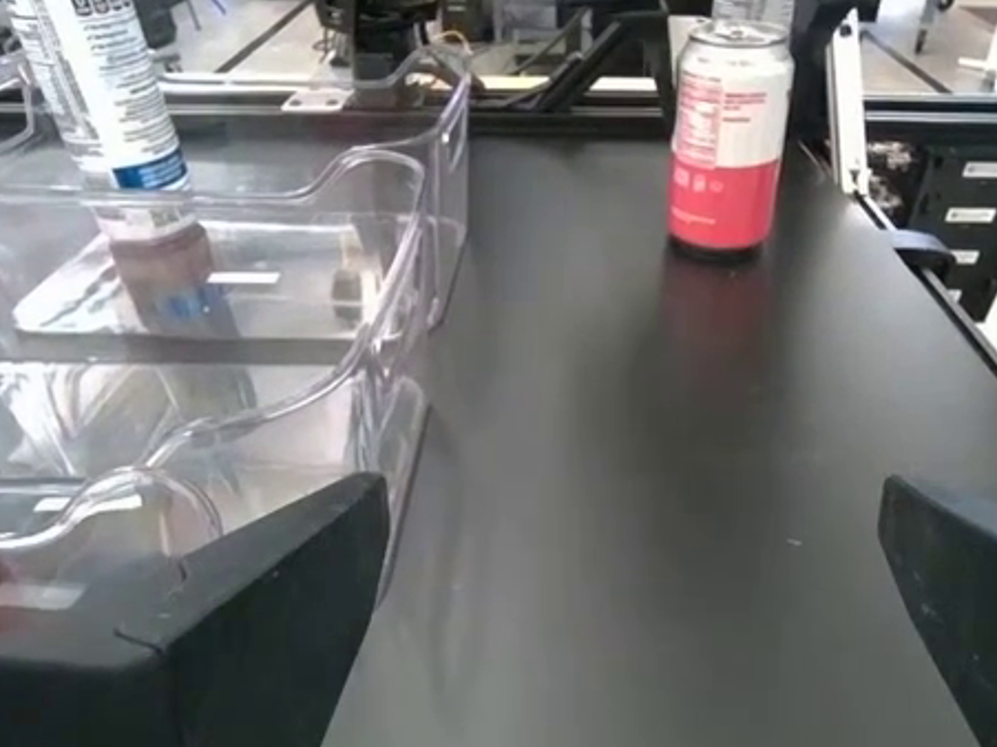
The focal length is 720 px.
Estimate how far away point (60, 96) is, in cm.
38.4
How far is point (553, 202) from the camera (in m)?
0.517
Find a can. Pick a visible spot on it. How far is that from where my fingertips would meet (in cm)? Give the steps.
Where the fingertips would meet: at (645, 512), depth ≈ 11.0 cm
Can: at (737, 62), depth ≈ 38.8 cm
Forward = object depth - fingertip depth = 38.8 - 11.0 = 27.8 cm
Right of the fingertips ≈ 7.6 cm
Down from the fingertips ≈ -19.5 cm
Distance = √(forward² + right² + down²) = √(27.8² + 7.6² + (-19.5)²) = 34.8 cm
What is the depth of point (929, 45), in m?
3.489
